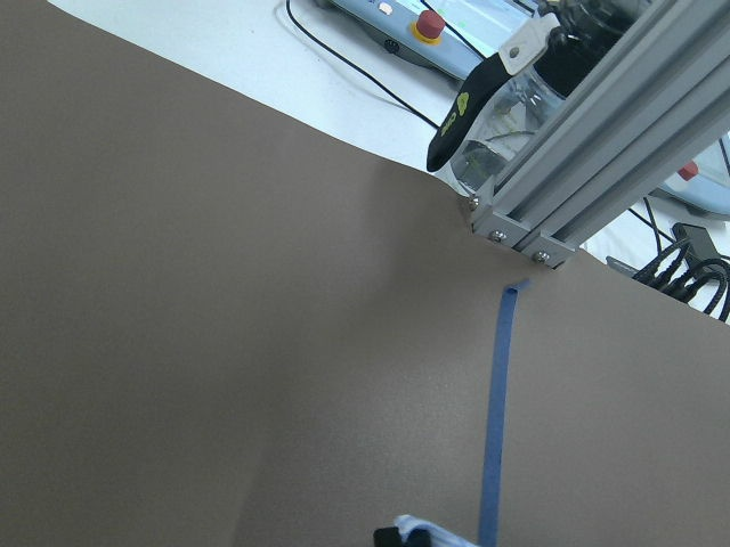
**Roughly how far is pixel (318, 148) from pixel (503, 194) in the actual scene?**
114 millimetres

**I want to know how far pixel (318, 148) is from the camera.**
323 millimetres

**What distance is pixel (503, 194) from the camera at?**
310 millimetres

